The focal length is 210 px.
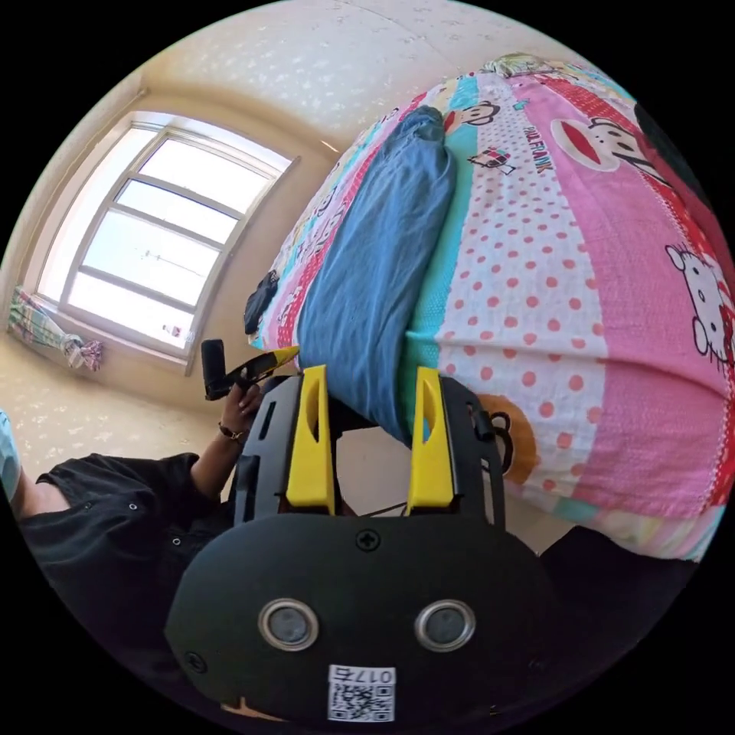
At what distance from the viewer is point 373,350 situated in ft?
0.656

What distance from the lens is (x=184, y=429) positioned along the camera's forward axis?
0.995m

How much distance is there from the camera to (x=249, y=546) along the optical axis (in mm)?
39

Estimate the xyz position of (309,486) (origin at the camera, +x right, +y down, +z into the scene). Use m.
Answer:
(-0.018, 0.036, 0.062)

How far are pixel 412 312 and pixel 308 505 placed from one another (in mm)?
167

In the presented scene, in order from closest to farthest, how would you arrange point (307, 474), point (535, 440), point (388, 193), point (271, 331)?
point (307, 474), point (535, 440), point (388, 193), point (271, 331)

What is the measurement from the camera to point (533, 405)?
98mm

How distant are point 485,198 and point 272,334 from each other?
1.725 feet

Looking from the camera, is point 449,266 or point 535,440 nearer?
point 535,440

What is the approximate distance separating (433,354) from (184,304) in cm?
178.0

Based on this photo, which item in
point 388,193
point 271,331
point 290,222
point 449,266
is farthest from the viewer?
point 290,222

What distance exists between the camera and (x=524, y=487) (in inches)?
3.89

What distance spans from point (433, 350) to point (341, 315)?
14.7 cm

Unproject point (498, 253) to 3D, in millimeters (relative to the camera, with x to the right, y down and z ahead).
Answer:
(104, -95, 132)

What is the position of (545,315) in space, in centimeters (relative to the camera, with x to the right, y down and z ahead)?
(10.5, -3.4, 9.5)

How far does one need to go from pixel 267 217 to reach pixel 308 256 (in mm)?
1204

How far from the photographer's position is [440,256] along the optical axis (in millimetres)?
178

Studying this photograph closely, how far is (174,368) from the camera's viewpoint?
3.648 ft

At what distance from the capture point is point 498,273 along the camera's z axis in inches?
4.99

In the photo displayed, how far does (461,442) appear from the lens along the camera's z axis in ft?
0.244

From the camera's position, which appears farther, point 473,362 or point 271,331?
point 271,331

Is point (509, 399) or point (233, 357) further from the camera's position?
point (233, 357)

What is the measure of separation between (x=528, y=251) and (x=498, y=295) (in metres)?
0.046
